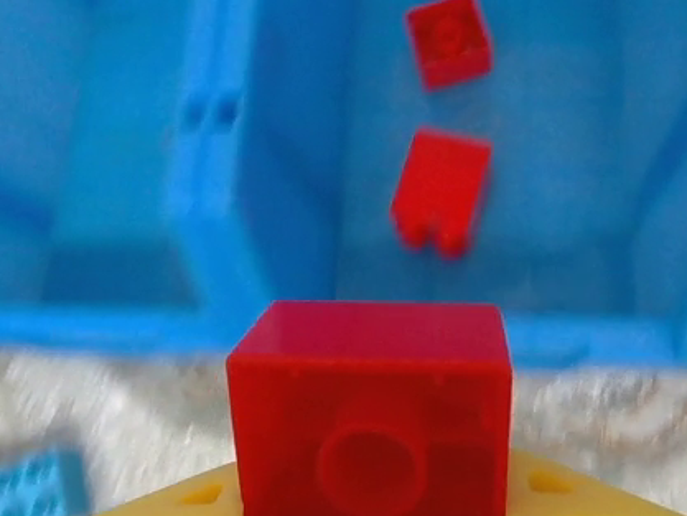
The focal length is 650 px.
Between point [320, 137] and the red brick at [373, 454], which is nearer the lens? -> The red brick at [373, 454], I think.
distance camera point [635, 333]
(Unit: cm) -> Around 20.0 cm.
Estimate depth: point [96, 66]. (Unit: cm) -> Roughly 35.3 cm from the viewpoint.
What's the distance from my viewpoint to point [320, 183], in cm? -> It's roughly 26.8 cm from the lens.
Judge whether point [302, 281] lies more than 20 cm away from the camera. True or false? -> true
